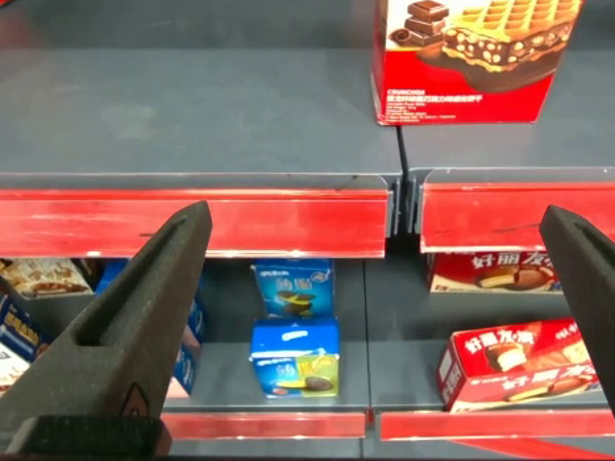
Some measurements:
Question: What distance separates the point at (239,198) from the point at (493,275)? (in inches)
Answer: 18.8 in.

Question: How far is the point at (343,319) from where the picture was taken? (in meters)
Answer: 0.615 m.

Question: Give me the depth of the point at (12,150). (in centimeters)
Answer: 27.5 cm.

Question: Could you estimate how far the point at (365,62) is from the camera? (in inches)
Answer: 12.3 in.

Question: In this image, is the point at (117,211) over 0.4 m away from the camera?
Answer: Nope.

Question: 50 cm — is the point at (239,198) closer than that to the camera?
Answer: Yep.

